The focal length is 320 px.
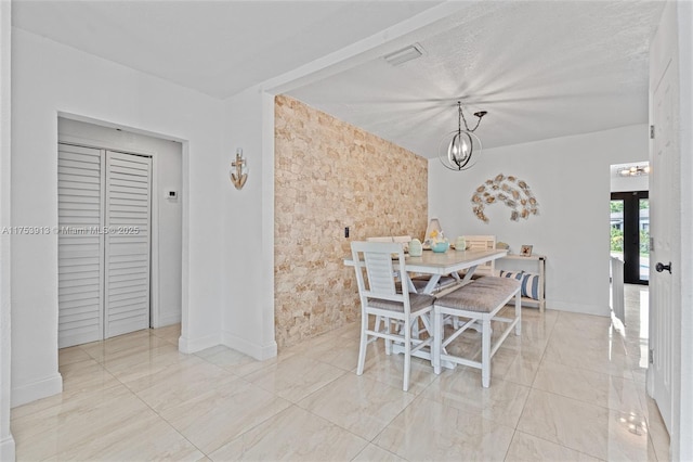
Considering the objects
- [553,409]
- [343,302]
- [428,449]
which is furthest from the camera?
[343,302]

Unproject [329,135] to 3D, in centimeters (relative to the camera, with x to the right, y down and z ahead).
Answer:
(-18, -106, 356)

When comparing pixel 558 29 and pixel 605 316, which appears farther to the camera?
pixel 605 316

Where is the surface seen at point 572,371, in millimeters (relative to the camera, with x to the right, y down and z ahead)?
(1736, 1078, 2486)

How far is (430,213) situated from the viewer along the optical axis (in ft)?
18.5

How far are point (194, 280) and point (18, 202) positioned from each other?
1.33m

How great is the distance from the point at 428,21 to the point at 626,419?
8.34 ft

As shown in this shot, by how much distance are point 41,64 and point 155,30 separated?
0.82m

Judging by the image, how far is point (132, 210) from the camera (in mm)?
3475

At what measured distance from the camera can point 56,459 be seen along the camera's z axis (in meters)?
1.57

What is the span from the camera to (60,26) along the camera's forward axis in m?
2.03

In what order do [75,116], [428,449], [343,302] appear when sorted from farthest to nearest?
[343,302]
[75,116]
[428,449]

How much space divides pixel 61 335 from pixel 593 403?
4.27 meters

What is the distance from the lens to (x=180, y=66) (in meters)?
2.52

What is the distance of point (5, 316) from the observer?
1485 millimetres

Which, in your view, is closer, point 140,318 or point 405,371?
point 405,371

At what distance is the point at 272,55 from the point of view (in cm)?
235

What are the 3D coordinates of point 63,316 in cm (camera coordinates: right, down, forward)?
(-262, 79, 300)

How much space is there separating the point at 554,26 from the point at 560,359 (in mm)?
2505

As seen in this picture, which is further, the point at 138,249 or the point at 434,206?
the point at 434,206

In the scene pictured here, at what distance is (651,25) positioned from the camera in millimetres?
1999

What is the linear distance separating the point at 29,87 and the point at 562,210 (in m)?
5.60

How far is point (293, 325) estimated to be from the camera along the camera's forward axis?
3141 millimetres
